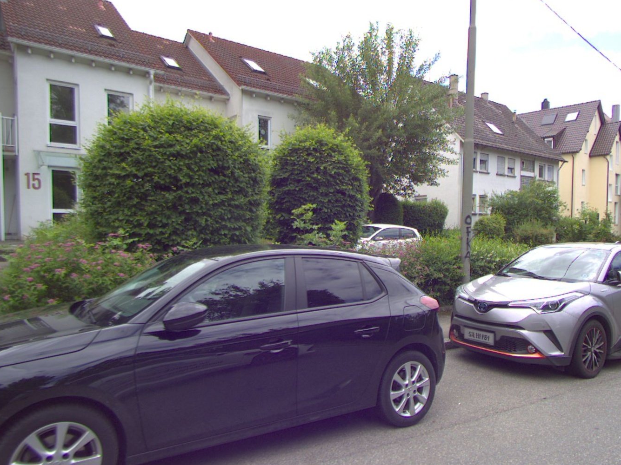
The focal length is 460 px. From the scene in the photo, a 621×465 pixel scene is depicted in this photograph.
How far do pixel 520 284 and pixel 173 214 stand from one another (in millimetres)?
4930

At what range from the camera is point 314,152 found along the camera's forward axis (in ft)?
30.7

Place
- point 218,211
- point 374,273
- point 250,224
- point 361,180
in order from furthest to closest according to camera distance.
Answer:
point 361,180, point 250,224, point 218,211, point 374,273

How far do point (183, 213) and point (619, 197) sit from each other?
53813mm

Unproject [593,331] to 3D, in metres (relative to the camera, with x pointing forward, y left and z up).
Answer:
(5.31, -3.37, -1.14)

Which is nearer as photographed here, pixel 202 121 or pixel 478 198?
pixel 202 121

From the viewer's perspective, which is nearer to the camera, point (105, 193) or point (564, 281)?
point (564, 281)

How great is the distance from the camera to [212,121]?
24.0 ft

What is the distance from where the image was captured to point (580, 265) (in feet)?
18.4

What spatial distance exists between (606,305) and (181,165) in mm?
6012

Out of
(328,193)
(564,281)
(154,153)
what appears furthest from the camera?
(328,193)

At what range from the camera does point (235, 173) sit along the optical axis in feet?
24.4

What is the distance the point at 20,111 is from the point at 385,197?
15.6m

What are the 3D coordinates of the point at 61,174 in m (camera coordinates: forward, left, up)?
(19.27, 10.23, 2.30)

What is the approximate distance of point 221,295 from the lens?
4465 mm

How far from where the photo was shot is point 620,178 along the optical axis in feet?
171

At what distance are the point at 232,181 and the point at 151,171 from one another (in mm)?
1262

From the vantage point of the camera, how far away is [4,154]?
52.8ft

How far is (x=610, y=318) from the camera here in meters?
5.41

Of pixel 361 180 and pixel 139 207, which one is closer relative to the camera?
pixel 139 207

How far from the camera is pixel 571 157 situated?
139ft

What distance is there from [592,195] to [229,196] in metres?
47.4

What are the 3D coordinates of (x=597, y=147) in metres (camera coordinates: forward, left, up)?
(44.00, -28.09, 7.95)
